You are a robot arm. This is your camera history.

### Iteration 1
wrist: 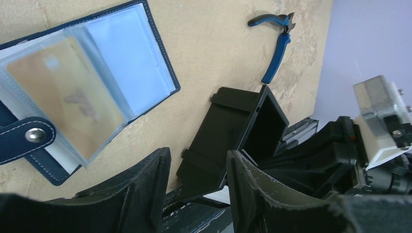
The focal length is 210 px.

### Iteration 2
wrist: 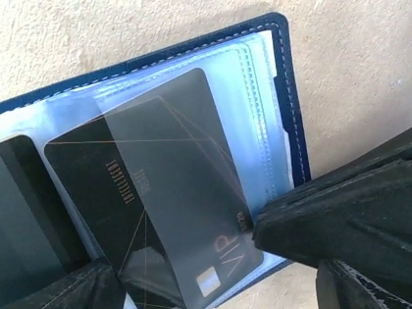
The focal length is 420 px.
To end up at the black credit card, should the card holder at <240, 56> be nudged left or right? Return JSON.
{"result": "left"}
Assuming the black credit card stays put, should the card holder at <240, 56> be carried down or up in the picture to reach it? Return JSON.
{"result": "down"}
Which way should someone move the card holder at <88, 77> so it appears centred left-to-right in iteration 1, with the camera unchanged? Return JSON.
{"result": "right"}
